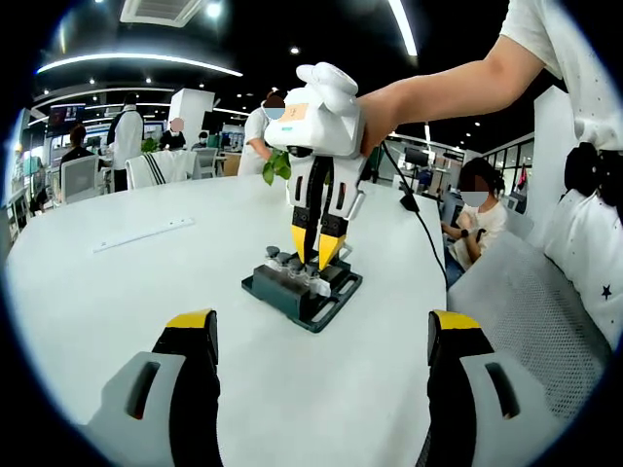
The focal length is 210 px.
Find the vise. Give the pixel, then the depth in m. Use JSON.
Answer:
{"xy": [310, 302], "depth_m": 0.240}

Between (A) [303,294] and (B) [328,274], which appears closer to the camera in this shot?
(A) [303,294]

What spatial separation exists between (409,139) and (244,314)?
610.2 centimetres

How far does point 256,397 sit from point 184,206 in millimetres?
611

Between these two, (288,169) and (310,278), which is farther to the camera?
(288,169)

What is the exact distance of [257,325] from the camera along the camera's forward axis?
0.715 feet

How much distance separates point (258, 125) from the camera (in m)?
1.375

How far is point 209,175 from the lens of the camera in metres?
2.743

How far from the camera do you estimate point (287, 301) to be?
23.2 centimetres

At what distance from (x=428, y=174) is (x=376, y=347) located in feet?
15.401

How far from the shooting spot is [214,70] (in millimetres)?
3131

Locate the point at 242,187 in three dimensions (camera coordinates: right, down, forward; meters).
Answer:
(-0.368, -0.195, 0.945)

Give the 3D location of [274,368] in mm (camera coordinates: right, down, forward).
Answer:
(-43, 141, 167)

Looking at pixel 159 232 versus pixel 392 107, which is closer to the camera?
pixel 392 107

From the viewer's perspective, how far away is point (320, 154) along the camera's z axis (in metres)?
0.186

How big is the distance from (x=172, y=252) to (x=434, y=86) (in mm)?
479

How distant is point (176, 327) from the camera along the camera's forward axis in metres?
0.071

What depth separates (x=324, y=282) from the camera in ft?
0.819
